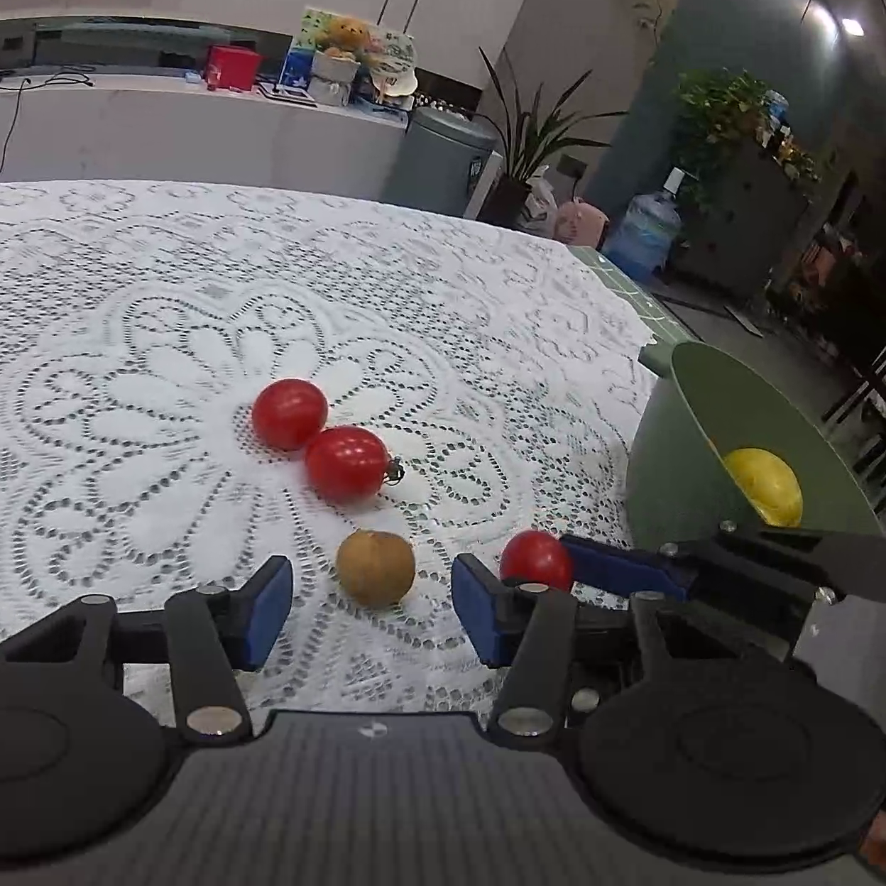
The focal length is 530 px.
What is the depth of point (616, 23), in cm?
149.0
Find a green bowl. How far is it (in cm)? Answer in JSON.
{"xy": [706, 397], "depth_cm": 29.1}
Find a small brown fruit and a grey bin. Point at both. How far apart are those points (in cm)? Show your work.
Small brown fruit: at (375, 561), depth ~ 17.2 cm
Grey bin: at (441, 154), depth ~ 130.2 cm
Difference in the image plane ~ 85.2 cm
Depth difference = 130.2 - 17.2 = 113.0 cm
Total distance = sqrt(difference in the image plane**2 + depth difference**2) = sqrt(85.2**2 + 113.0**2) = 141.5 cm
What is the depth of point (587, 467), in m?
0.28
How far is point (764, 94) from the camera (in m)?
1.69
